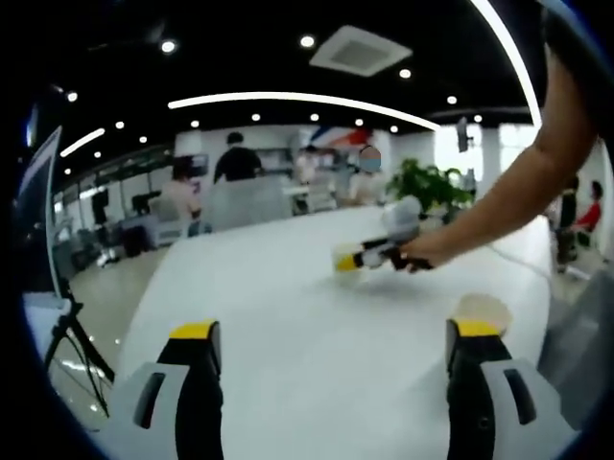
Say whether the spot at pixel (202, 266) sits closer to the lens than the green potted plant located at (426, 184) does. (yes/no)

yes

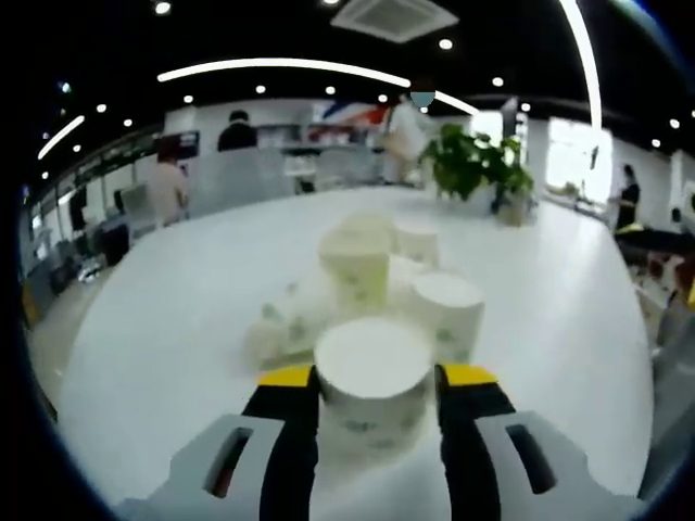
Say whether the spot at pixel (362, 351) sits closer to the lens than the spot at pixel (463, 115) does. (yes/no)

yes

